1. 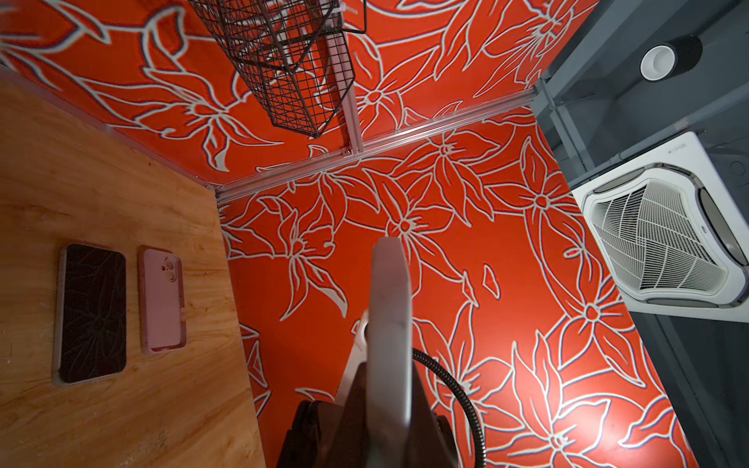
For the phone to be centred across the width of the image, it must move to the right.
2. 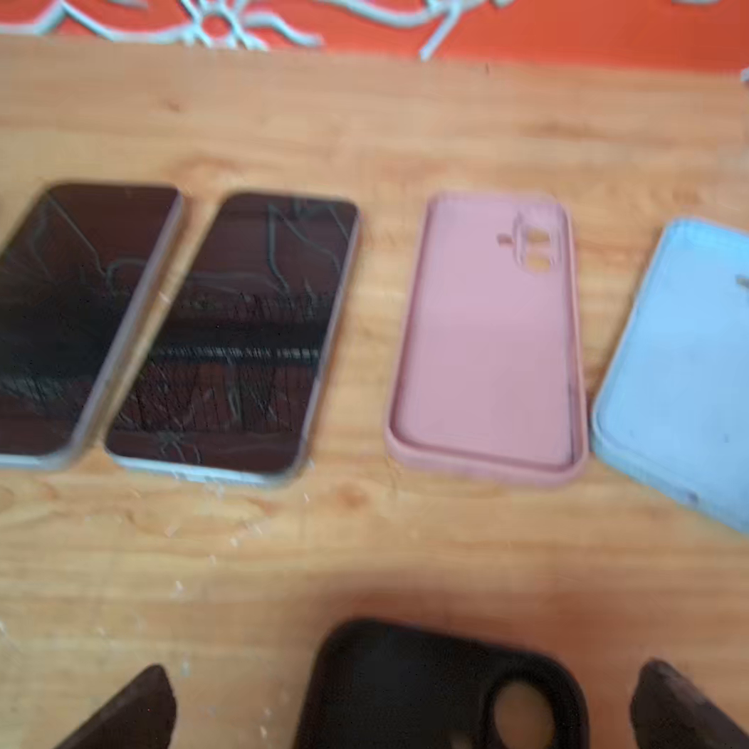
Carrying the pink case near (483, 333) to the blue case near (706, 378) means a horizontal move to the right in the frame.
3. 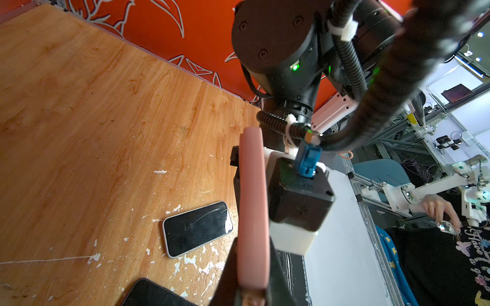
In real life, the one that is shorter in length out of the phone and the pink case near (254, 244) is the pink case.
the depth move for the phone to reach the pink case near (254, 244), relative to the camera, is closer
